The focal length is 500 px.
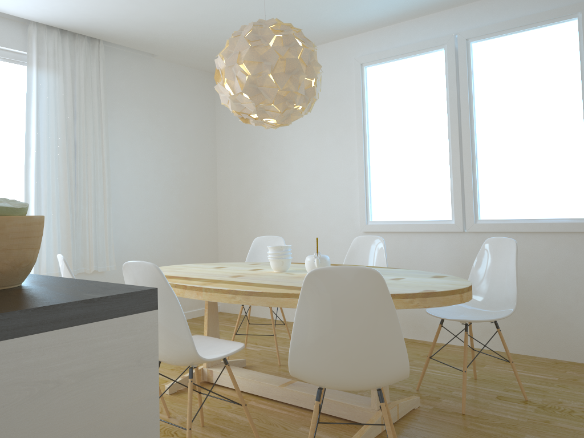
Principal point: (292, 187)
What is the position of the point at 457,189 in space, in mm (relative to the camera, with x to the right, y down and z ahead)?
(1302, 20, 3980)

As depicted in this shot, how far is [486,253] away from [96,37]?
3711 mm

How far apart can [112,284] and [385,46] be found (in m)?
3.91

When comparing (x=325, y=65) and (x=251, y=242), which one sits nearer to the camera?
(x=325, y=65)

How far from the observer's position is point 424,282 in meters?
2.48

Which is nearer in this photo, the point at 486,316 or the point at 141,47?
the point at 486,316

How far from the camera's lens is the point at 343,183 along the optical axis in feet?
15.4

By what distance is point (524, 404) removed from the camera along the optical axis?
2.77 meters

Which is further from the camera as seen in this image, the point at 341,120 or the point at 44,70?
the point at 341,120

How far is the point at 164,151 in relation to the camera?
5.19 meters

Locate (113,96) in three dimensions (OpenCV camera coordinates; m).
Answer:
(-1.68, -0.85, 4.76)

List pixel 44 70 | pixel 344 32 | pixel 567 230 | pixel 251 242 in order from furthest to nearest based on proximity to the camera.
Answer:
pixel 251 242
pixel 344 32
pixel 44 70
pixel 567 230

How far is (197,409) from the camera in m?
2.83

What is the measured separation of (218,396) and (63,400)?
2.41m

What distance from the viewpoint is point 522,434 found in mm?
2405

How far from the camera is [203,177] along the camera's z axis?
18.3 ft

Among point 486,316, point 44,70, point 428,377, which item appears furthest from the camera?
point 44,70

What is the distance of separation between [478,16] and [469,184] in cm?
132

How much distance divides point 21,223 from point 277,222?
4.23 meters

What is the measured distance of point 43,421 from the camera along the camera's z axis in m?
0.77

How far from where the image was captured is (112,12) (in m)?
3.98

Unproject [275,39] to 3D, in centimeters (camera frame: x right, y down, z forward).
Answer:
(-9, -80, 274)

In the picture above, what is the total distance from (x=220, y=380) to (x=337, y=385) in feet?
5.25
